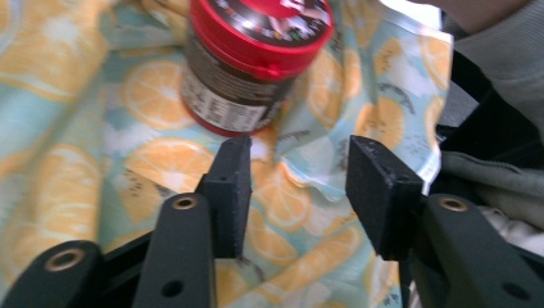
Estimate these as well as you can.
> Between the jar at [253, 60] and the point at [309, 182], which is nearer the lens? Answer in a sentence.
In this photo, of the point at [309, 182] and the jar at [253, 60], the one closer to the camera is the jar at [253, 60].
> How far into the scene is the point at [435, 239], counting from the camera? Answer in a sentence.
The camera sees the point at [435, 239] at a depth of 2.6 in.
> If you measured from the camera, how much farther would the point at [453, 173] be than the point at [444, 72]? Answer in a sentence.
Compared with the point at [444, 72], the point at [453, 173] is farther from the lens by 5.7 in.
